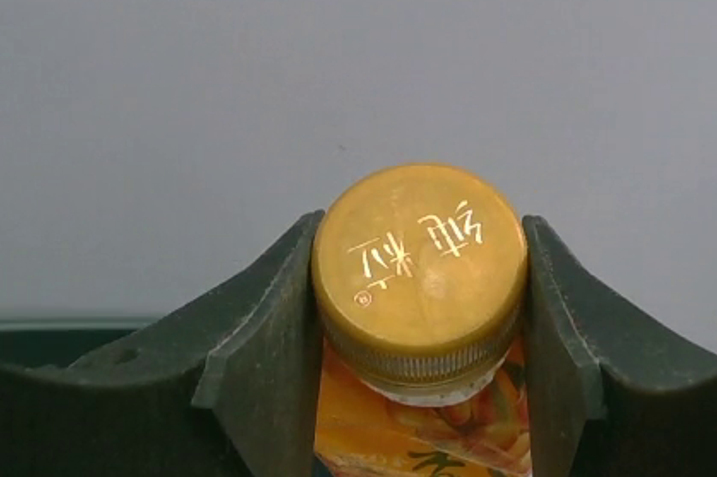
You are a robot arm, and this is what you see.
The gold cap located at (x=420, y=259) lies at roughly 0.118 m from the camera.
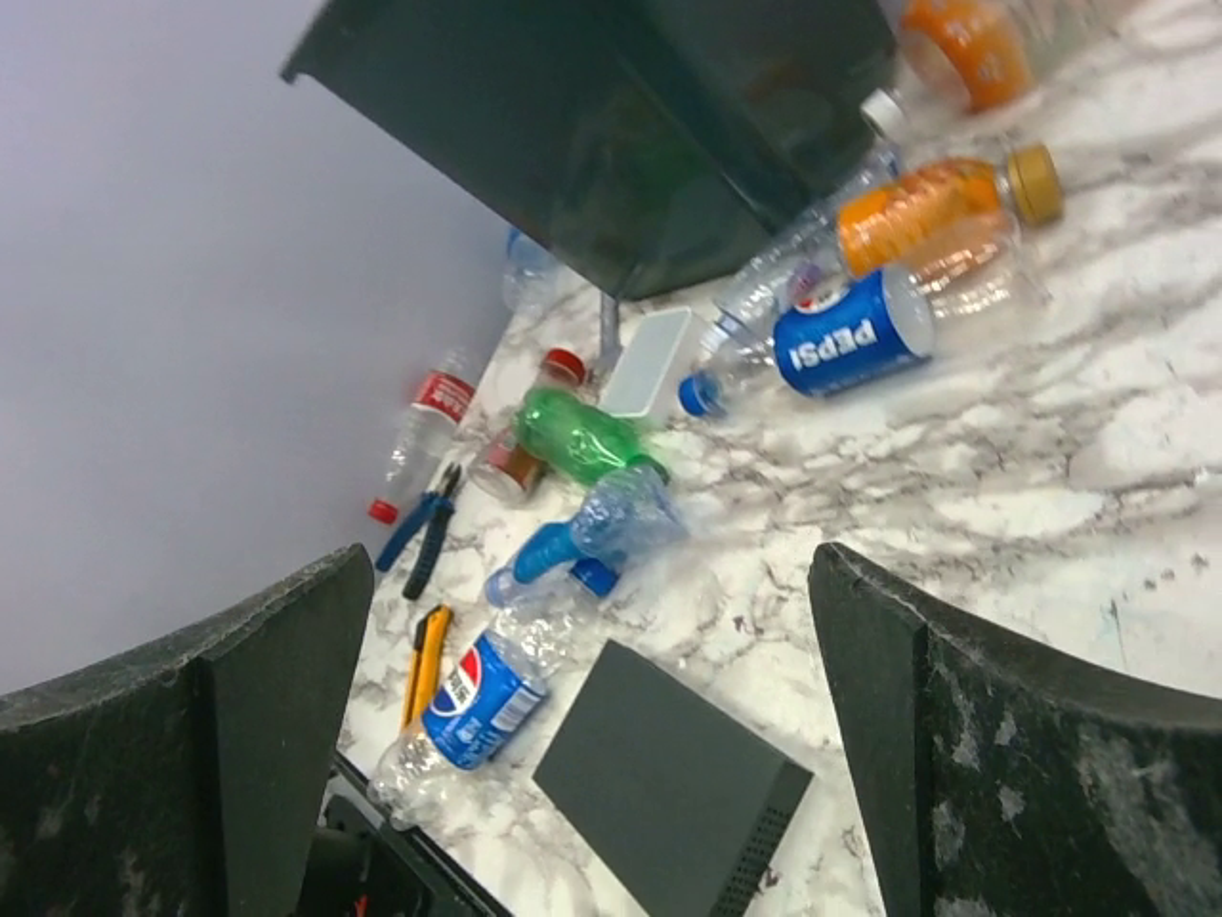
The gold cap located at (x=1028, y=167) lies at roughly 0.395 m from the camera.
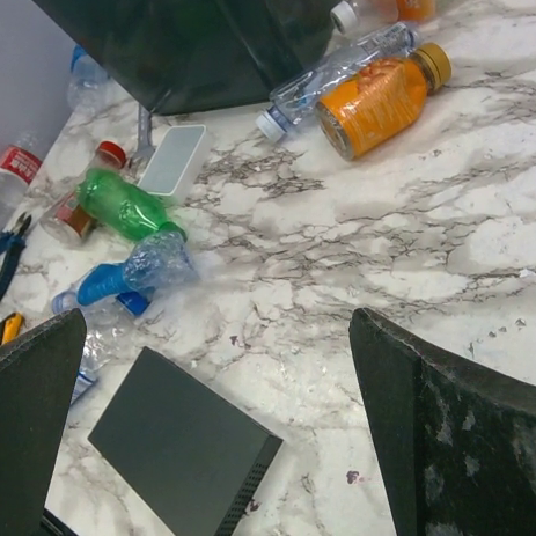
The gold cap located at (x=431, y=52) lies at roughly 0.396 m from the camera.
